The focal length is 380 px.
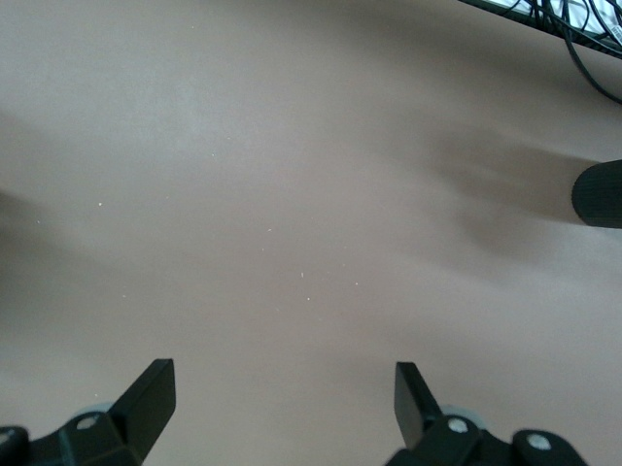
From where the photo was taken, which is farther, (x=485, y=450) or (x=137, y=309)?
(x=137, y=309)

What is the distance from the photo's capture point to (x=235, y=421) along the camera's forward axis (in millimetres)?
598

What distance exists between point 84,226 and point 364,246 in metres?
0.435

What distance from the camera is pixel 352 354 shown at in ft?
1.921

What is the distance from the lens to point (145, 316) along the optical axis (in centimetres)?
58.8

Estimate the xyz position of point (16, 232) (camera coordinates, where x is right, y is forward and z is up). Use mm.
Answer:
(-465, 582, 3)

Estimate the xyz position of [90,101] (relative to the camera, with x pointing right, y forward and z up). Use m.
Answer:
(-0.337, 0.564, 0.202)

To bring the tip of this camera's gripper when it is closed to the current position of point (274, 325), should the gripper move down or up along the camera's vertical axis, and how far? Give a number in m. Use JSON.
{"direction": "down", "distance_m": 0.082}

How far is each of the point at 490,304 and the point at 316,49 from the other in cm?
46.6

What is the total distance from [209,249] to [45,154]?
291 millimetres

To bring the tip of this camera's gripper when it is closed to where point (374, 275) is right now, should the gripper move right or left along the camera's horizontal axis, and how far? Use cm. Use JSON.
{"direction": "right", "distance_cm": 10.4}

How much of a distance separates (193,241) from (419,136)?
376 mm

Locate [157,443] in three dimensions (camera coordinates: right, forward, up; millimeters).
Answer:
(-252, 604, -339)

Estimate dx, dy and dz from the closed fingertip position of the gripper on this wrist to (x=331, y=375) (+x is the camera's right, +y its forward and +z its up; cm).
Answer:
(4.0, 42.5, -16.1)

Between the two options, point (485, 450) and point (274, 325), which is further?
point (274, 325)

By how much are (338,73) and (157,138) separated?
0.288 meters

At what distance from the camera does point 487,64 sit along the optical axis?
549mm

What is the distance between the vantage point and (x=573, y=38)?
1.798 feet

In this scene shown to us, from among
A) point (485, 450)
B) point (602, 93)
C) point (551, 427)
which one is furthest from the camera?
point (551, 427)

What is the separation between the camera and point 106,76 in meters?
0.561

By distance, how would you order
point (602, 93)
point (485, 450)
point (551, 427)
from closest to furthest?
1. point (485, 450)
2. point (602, 93)
3. point (551, 427)

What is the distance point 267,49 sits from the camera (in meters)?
0.554

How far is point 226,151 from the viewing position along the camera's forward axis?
566mm

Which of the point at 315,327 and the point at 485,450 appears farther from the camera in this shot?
the point at 315,327

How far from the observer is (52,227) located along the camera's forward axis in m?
0.580

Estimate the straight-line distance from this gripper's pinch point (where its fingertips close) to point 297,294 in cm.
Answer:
41.8

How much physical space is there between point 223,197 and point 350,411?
1.278ft
